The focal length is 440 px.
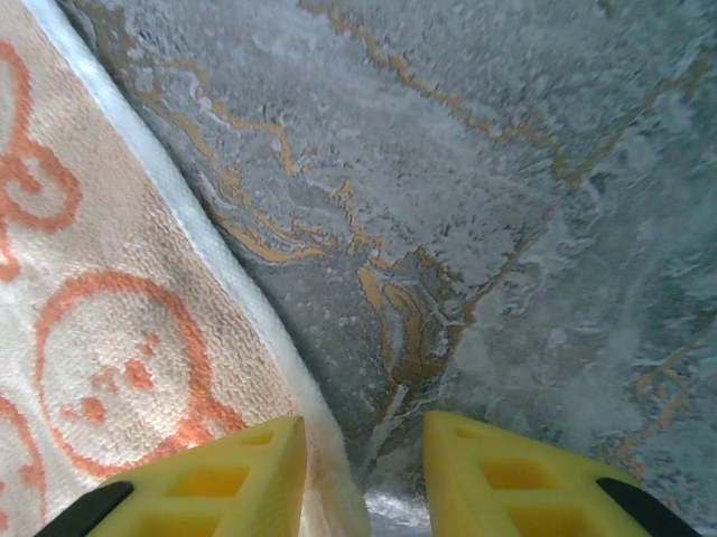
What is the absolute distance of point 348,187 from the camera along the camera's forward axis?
0.096m

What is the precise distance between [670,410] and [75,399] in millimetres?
140

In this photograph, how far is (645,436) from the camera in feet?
0.287

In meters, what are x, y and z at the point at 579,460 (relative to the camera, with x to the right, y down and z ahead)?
(0.035, 0.030, 0.069)

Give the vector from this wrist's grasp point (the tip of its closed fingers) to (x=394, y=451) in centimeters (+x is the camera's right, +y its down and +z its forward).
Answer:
(0.7, 0.6, 0.5)

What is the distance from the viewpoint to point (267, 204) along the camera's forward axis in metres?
0.100

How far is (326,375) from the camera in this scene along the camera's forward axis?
0.100 m

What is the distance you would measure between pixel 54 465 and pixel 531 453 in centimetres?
12.2

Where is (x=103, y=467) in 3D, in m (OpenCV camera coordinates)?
(-0.067, 0.052, 0.114)

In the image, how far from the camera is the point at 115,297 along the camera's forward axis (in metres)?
0.110

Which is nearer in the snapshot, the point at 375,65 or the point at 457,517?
the point at 457,517

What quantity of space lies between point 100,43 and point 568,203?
115 mm

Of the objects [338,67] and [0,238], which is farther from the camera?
[0,238]

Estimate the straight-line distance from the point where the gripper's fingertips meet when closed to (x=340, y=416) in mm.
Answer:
9

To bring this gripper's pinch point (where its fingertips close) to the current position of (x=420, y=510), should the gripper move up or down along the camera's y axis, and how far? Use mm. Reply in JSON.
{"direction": "down", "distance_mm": 19}

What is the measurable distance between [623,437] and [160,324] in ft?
0.351

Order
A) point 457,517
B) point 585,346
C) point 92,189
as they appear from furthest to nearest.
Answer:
point 92,189 > point 585,346 > point 457,517

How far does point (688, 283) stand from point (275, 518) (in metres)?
0.086

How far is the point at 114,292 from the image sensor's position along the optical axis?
0.360ft

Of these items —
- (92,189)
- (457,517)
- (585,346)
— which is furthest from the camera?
(92,189)

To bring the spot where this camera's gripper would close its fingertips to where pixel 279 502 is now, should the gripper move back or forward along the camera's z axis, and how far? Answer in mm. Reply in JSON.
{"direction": "back", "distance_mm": 25}

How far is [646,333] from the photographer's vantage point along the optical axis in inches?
3.40

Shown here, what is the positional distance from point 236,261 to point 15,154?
0.223ft

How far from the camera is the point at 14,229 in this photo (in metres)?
0.115

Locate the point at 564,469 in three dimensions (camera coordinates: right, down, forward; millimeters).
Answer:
(31, 31, 66)

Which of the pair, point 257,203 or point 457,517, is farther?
point 257,203

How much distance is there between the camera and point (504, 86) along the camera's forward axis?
0.088 m
